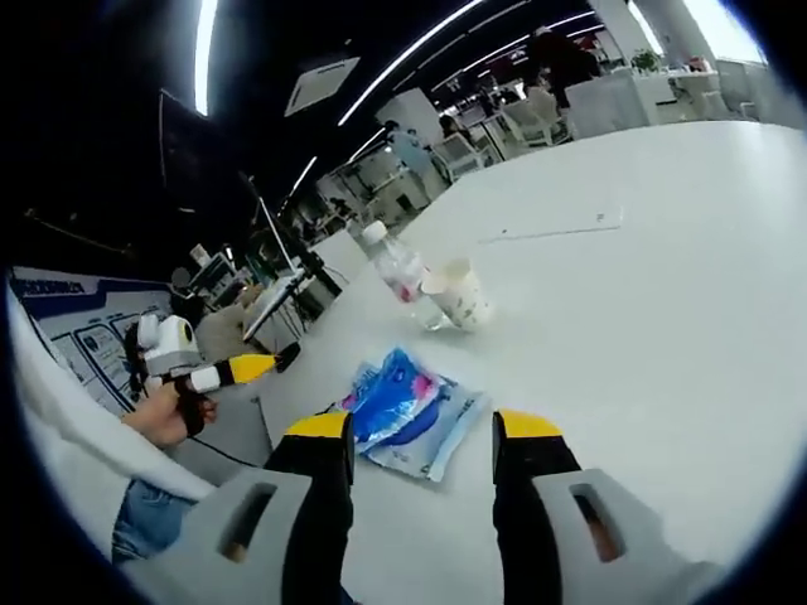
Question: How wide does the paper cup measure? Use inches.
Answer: Around 2.2in across.

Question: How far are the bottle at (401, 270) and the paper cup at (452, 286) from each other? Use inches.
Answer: About 2.9in apart.

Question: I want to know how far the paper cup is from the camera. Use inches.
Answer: About 12.1in.

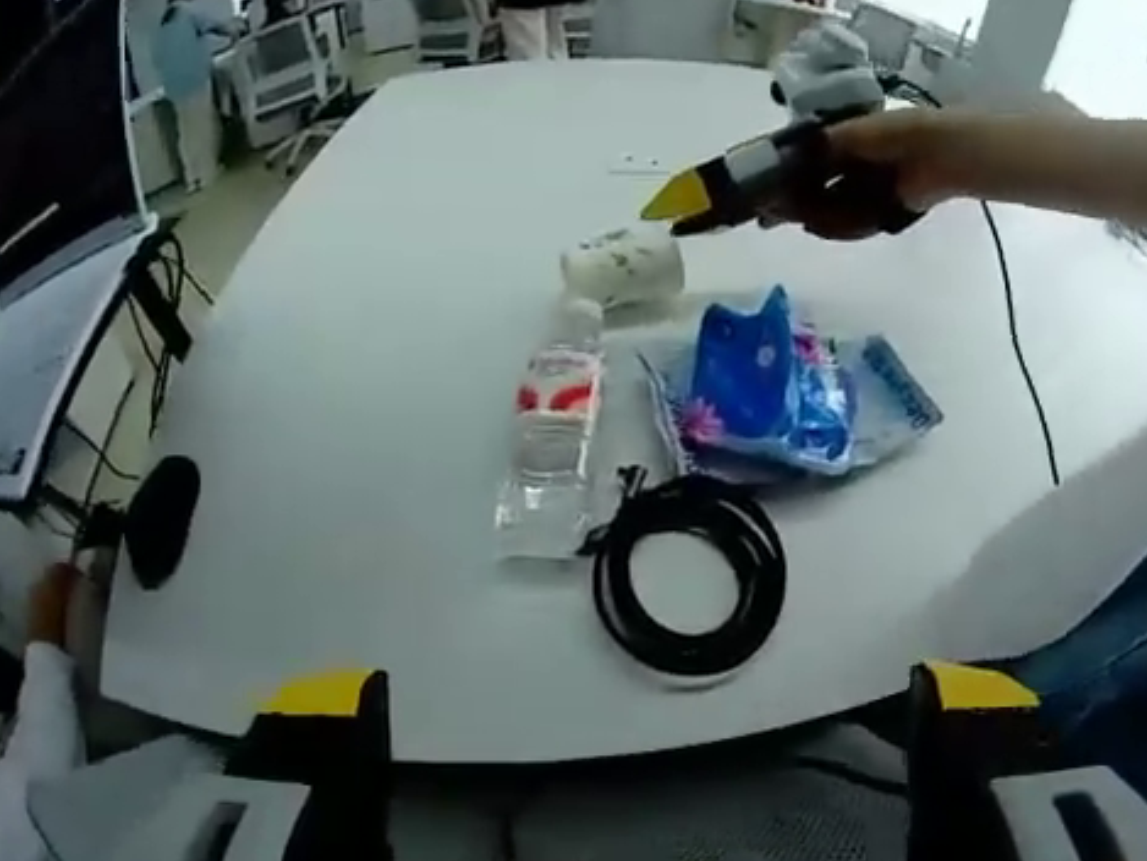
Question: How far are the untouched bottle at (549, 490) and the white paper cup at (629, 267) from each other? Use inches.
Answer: About 7.3in apart.

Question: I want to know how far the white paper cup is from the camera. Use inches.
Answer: About 14.4in.

